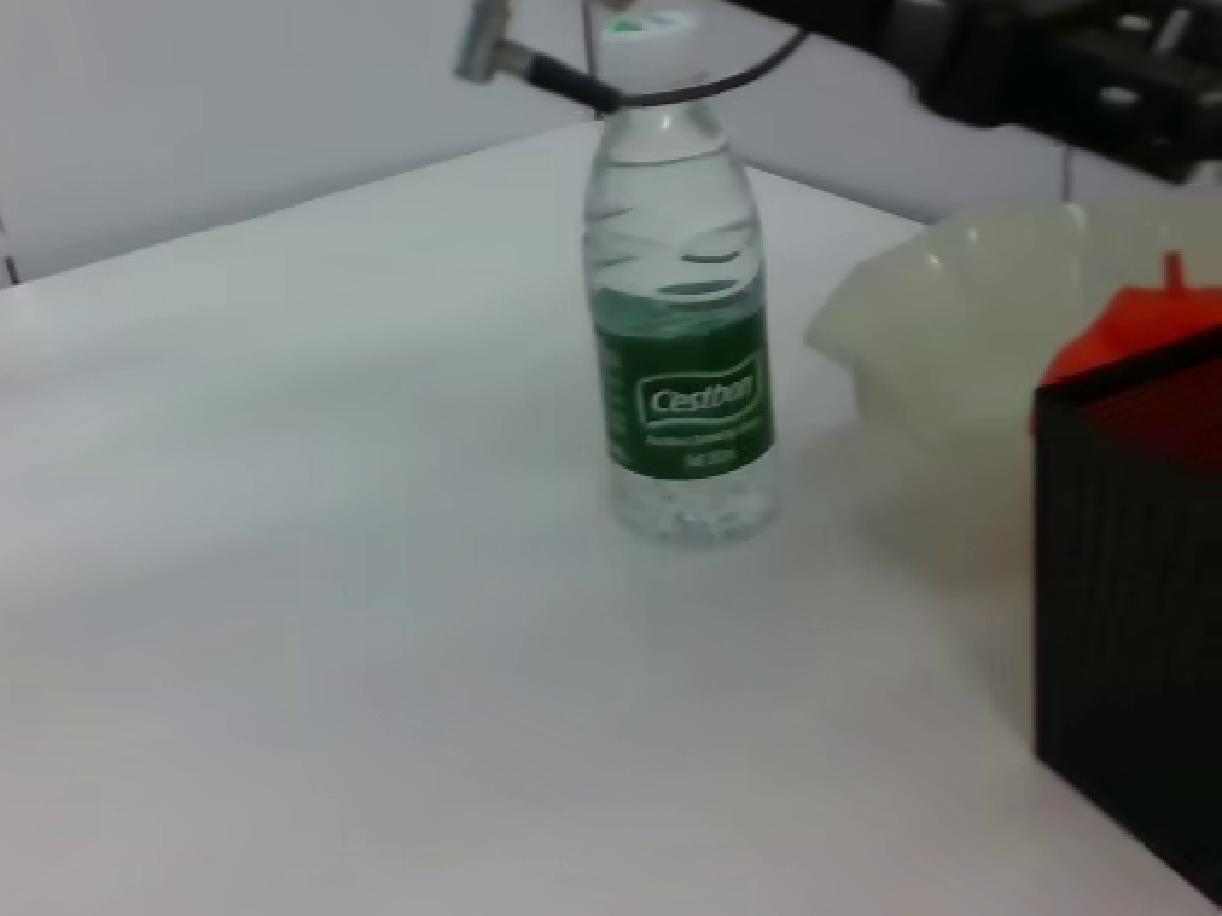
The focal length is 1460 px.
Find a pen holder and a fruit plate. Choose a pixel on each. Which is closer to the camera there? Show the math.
Pen holder: at (1126, 581), depth ≈ 34.0 cm
Fruit plate: at (933, 329), depth ≈ 56.5 cm
Comparison: 34.0 < 56.5
Closer: pen holder
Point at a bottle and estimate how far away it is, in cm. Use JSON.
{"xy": [682, 341], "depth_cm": 47.4}
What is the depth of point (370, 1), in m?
0.925
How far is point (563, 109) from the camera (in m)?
1.003
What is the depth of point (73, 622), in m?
0.531
